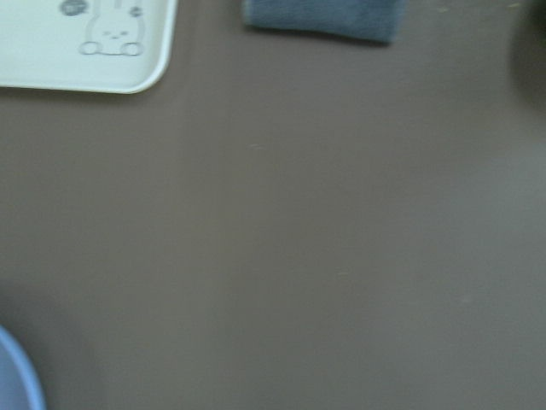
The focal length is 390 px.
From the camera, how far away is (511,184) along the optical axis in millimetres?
288

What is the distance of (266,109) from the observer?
0.318 m

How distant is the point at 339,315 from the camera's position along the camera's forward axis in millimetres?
302

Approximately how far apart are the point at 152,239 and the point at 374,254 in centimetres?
18.1

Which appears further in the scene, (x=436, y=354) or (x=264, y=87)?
(x=264, y=87)

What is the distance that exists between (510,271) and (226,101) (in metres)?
0.252

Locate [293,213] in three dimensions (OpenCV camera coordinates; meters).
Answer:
(0.016, 0.007, 0.312)

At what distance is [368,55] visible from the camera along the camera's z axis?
0.308 meters

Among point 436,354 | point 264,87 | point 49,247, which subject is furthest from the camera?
point 49,247

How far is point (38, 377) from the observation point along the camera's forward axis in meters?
0.340

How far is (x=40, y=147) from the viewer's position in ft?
1.146

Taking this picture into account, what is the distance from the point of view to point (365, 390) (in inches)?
11.65

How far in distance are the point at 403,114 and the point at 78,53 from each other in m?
0.278

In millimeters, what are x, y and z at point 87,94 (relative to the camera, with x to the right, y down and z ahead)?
(-163, -95, 344)

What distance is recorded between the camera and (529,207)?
0.938 feet

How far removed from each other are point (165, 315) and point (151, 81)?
0.193 meters

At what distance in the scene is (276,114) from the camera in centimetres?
31.7

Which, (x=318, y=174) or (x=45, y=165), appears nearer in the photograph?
(x=318, y=174)

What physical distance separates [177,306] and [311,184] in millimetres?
148

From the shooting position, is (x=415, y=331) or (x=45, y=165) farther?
(x=45, y=165)

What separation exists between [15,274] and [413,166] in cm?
35.0

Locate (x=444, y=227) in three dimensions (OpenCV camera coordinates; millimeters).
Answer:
(127, 18, 294)

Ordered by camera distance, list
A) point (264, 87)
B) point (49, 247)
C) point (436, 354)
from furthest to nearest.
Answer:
point (49, 247)
point (264, 87)
point (436, 354)
